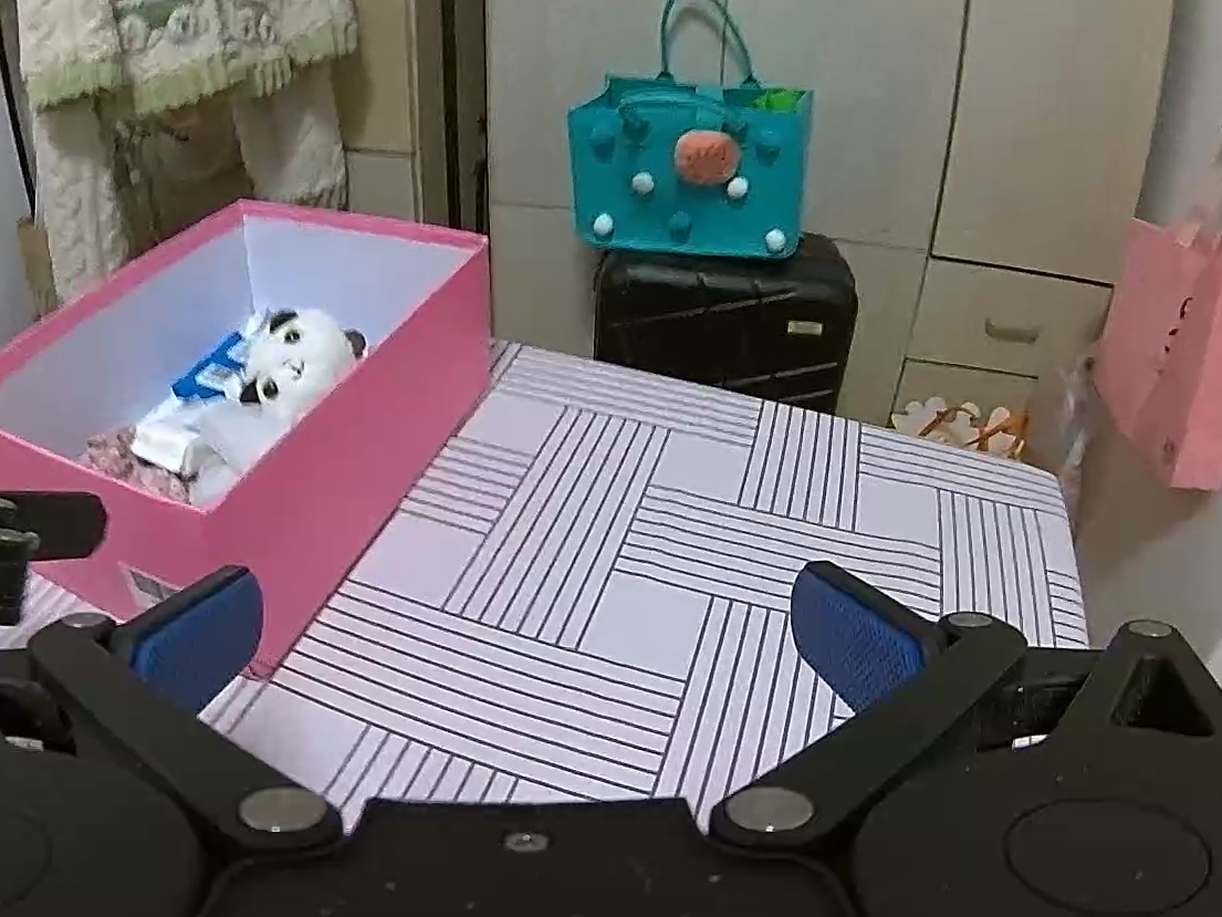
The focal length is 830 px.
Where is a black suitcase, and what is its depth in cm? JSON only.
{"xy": [754, 325], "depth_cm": 104.4}
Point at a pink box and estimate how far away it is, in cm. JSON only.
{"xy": [103, 361], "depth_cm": 46.2}
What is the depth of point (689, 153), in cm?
95.4
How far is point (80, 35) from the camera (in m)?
0.834
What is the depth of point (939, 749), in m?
0.061
